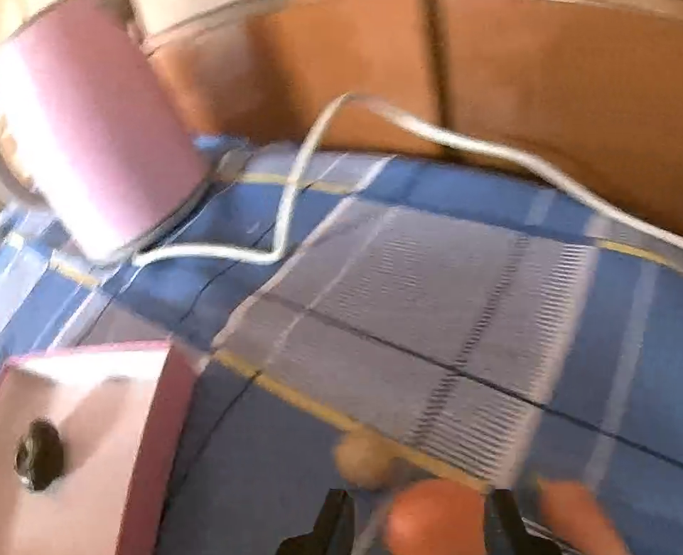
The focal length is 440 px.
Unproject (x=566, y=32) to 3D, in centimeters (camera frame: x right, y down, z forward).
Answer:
(12.6, -16.4, 21.8)

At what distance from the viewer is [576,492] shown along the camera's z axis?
0.130 metres

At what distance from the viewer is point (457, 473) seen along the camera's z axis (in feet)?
0.533

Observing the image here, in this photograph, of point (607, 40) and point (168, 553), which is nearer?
point (168, 553)

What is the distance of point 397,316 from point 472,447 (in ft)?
0.271

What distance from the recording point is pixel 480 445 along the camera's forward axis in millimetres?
169

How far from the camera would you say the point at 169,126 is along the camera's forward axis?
334 mm

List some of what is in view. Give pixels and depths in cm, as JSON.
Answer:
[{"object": "small carrot", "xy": [591, 529], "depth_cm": 12.0}, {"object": "orange fruit", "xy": [436, 529], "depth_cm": 12.1}]

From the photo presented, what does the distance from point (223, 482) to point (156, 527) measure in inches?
1.62

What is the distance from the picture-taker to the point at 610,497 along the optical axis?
135 millimetres

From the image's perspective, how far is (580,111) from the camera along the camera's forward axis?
9.70 inches

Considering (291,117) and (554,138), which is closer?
(554,138)

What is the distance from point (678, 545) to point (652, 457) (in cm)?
4.2

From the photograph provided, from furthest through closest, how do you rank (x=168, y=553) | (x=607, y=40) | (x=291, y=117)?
(x=291, y=117) > (x=607, y=40) > (x=168, y=553)

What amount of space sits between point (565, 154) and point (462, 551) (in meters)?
0.265

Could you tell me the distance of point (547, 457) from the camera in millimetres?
156

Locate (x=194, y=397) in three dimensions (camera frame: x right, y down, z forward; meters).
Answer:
(-0.082, 0.061, 0.222)

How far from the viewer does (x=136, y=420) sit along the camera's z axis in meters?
0.218
